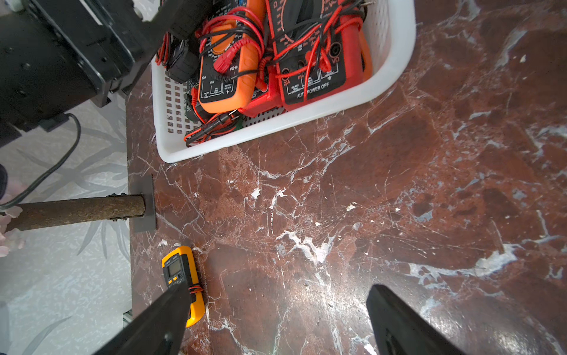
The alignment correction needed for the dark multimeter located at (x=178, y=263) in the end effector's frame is 21 cm left and 25 cm down.
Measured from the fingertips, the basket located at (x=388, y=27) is 18 cm away.
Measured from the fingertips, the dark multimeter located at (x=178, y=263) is 41 cm away.
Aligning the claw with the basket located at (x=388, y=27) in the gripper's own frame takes 8 cm right and 11 cm up.
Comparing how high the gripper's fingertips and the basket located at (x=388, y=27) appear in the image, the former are lower.
